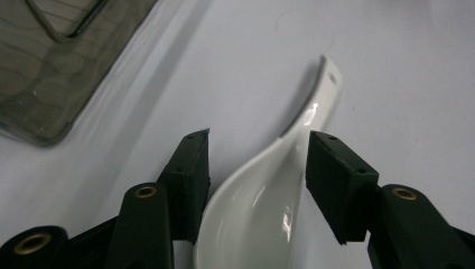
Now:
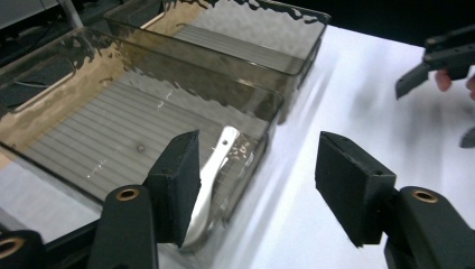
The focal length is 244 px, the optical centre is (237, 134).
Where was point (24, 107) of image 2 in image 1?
out of view
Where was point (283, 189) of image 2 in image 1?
[201, 22]
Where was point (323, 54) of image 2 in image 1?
out of view
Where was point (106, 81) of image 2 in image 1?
out of view
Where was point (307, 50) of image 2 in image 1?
out of view
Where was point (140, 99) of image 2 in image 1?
out of view
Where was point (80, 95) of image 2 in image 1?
out of view
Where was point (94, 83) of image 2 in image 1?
out of view
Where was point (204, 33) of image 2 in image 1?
out of view
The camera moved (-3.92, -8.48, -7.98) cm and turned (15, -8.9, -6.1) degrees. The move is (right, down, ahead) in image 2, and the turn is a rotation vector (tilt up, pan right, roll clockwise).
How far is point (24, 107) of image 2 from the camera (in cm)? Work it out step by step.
Same point in image 1: out of view, so can't triangulate
Depth ≈ 26.5 cm
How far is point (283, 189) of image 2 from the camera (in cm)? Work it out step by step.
Same point in image 1: (201, 22)
Lens distortion: small
Corrected for the turn = (201, 22) rotated by (-15, 8.9, 6.1) degrees = (248, 92)
Parallax in y = 92 − 189 = -97 px
Pixels from centre = 92 − 134 = -42 px
Depth = (focal length × move down − pixels from centre × move ahead) ÷ parallax = (244 × (-8.48) − (-42) × (-7.98)) ÷ (-97) = (-2069.12 − 335.16) ÷ (-97) = -2404.28 ÷ (-97) = 24.8 cm
